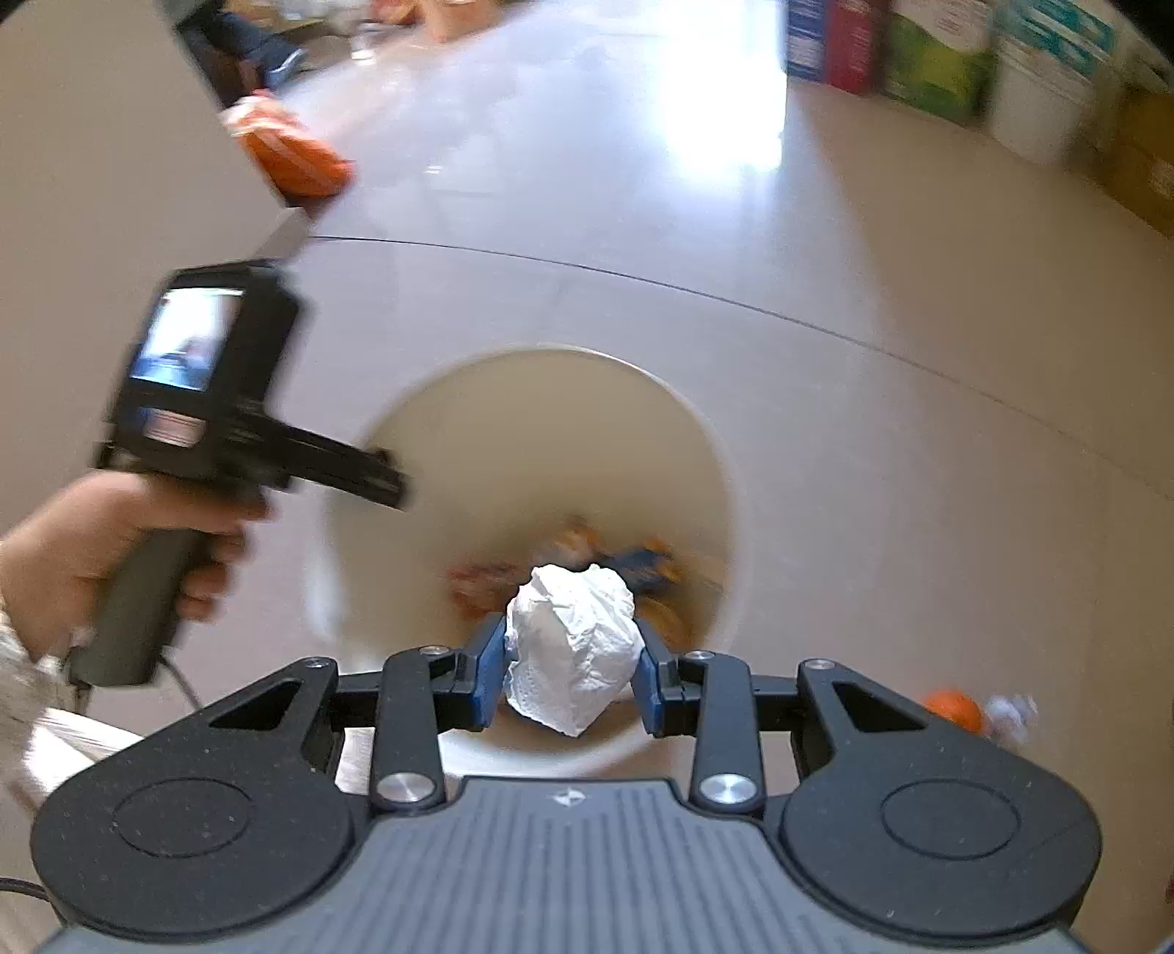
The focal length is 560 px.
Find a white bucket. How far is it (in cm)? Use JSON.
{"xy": [507, 445], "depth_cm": 38.2}
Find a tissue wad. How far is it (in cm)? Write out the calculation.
Location: (572, 637)
Endpoints: (507, 649), (639, 651)
Size in pixels = √((639 − 507)² + (651 − 649)²) = 132 px
Physical size ≈ 3.0 cm
Depth = focal length × physical size ÷ size in pixels = 560 × 3.0 ÷ 132 = 12.7 cm
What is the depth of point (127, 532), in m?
0.17
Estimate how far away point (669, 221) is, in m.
0.65
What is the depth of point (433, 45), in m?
1.21
